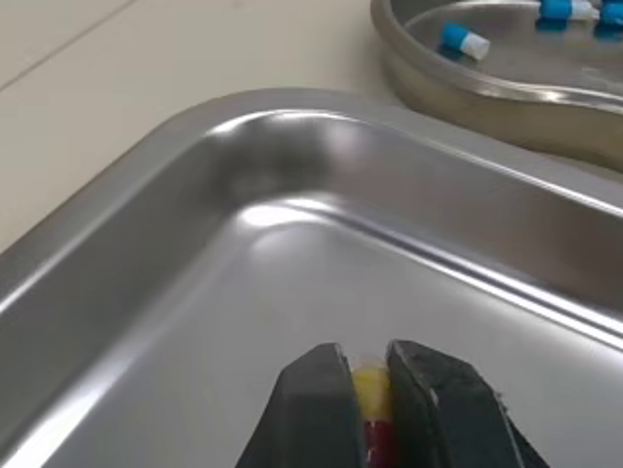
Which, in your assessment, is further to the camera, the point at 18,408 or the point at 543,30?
the point at 543,30

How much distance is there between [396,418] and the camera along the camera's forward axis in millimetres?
88

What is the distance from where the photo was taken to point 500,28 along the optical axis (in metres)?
0.296

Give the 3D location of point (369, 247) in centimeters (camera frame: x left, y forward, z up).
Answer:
(-1.6, 21.3, -0.4)

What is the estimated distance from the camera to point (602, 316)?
0.194 meters

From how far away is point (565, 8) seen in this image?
0.975 feet

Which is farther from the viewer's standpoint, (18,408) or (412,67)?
(412,67)

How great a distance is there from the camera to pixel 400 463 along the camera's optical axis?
85mm

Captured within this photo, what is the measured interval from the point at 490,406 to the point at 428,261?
0.434 feet

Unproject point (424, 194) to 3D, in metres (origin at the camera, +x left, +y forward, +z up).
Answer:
(-0.030, 0.211, 0.010)

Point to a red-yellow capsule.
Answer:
(369, 410)

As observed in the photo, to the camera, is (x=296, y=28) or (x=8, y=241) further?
(x=296, y=28)

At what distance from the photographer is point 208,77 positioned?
0.877ft

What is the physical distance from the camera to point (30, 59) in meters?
0.271

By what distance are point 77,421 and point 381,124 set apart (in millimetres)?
110

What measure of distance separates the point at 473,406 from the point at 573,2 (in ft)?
0.847

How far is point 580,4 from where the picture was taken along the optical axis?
0.299 metres

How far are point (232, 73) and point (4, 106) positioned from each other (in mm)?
75
